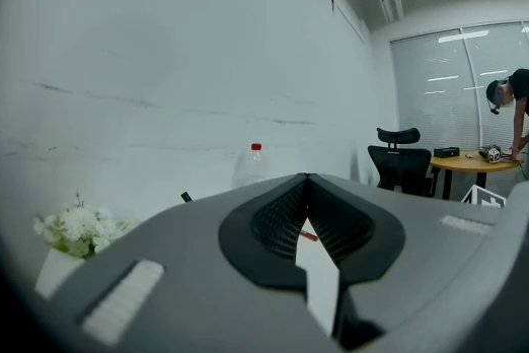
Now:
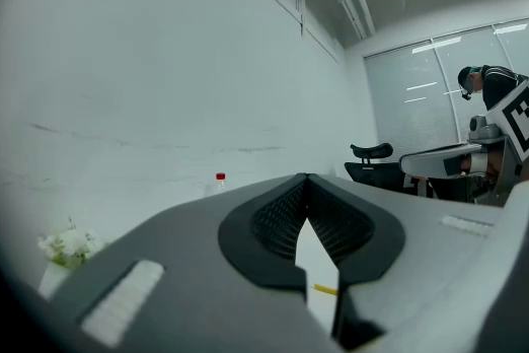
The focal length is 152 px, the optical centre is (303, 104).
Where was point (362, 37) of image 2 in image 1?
[389, 20]
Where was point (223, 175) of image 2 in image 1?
[259, 146]
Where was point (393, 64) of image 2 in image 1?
[421, 51]
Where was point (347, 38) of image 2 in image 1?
[373, 20]
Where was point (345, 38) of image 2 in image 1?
[371, 19]
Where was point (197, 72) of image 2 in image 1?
[233, 34]
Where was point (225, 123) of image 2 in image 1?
[261, 91]
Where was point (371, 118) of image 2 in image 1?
[394, 104]
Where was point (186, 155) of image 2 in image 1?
[220, 122]
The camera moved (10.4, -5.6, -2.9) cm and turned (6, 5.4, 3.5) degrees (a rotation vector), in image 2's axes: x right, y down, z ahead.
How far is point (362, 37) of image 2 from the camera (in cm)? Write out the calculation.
Same point in image 1: (389, 20)
Lens distortion: too large to triangulate
Estimated depth ~ 226.0 cm
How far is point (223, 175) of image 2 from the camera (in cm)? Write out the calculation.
Same point in image 1: (259, 146)
Lens distortion: too large to triangulate
Estimated depth ~ 47.3 cm
